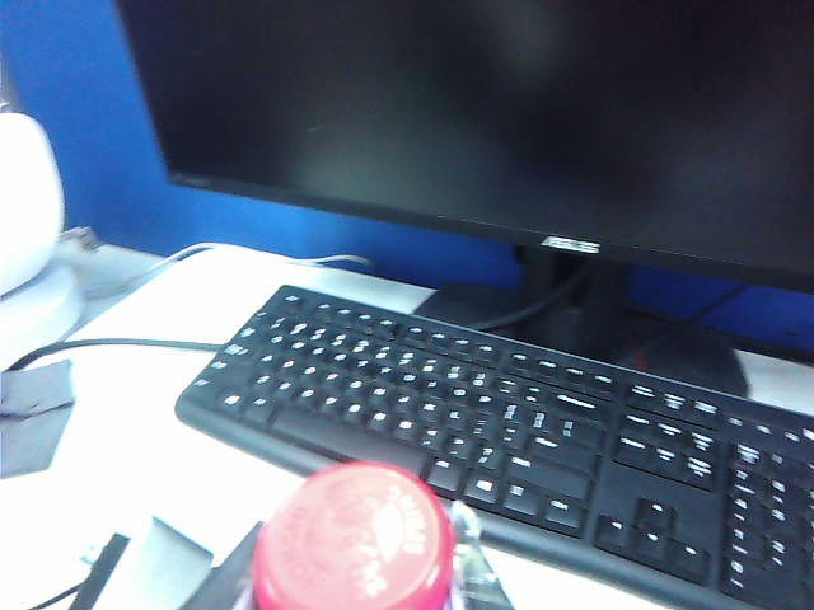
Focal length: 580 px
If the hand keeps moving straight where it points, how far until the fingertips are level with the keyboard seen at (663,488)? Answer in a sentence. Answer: For the fingertips to be even with the keyboard seen at (663,488), the arm must advance 0.173 meters.
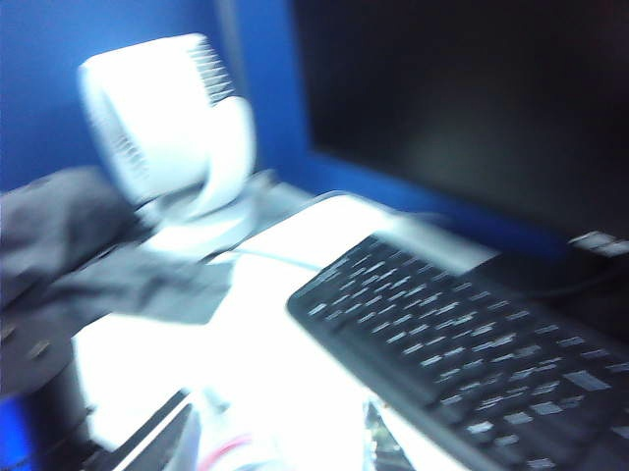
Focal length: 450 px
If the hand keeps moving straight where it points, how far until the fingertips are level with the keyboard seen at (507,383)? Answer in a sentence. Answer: For the fingertips to be even with the keyboard seen at (507,383), the arm must advance 0.179 meters.
